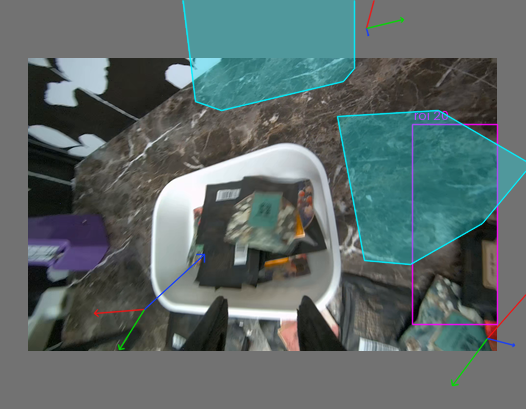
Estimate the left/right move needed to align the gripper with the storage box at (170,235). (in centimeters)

Should be 14.2 centimeters left.

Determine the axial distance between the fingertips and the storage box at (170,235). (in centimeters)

The storage box at (170,235) is 14.8 centimeters ahead.

